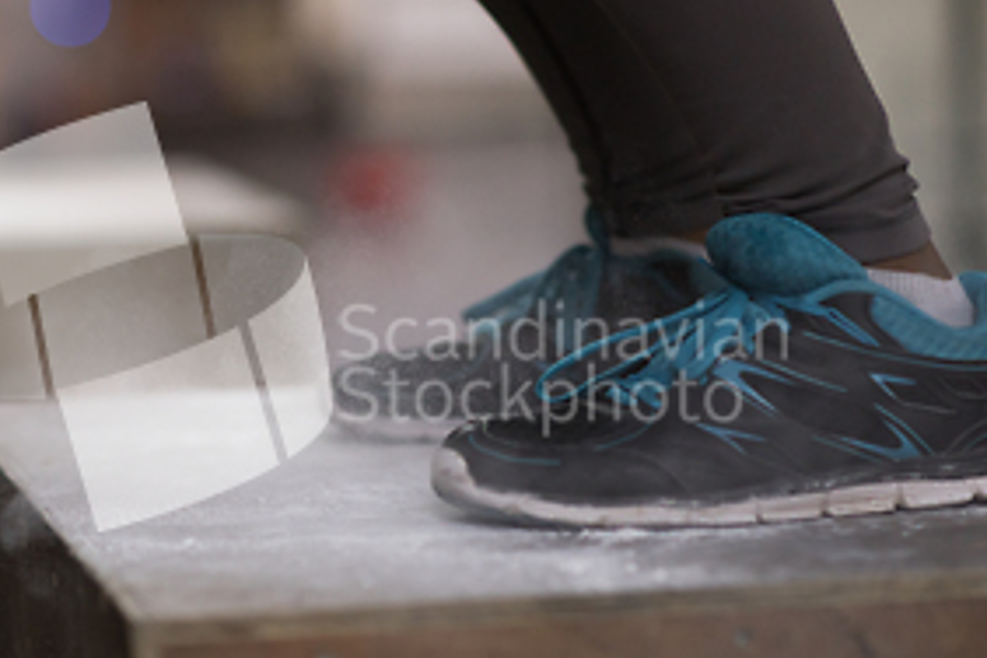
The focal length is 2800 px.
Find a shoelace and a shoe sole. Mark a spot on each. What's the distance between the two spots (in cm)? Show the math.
Shoelace: at (673, 344), depth ≈ 117.8 cm
Shoe sole: at (754, 509), depth ≈ 114.8 cm
Offset across the image ≈ 7.3 cm
Depth offset = 117.8 - 114.8 = 3.0 cm
Distance = √(offset across the image² + depth offset²) = √(7.3² + 3.0²) = 7.9 cm
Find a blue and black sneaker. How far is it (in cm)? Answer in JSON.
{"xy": [775, 404], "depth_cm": 115.3}
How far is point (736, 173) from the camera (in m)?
1.193
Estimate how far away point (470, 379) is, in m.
1.321
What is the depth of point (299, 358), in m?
1.469
